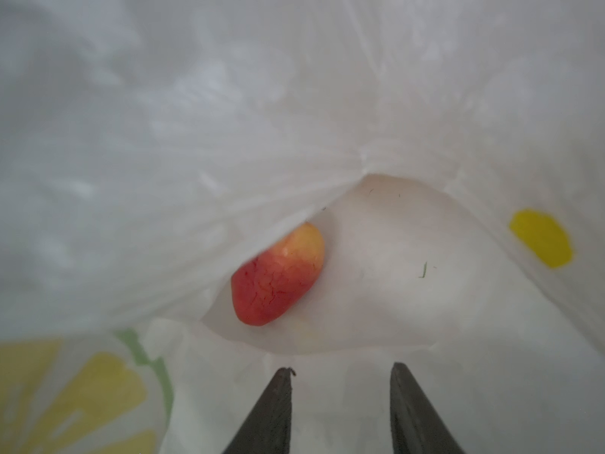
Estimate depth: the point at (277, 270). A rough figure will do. about 175 mm
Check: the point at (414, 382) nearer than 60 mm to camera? no
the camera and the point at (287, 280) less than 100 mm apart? no
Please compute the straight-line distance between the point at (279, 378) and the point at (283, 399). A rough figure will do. about 8 mm
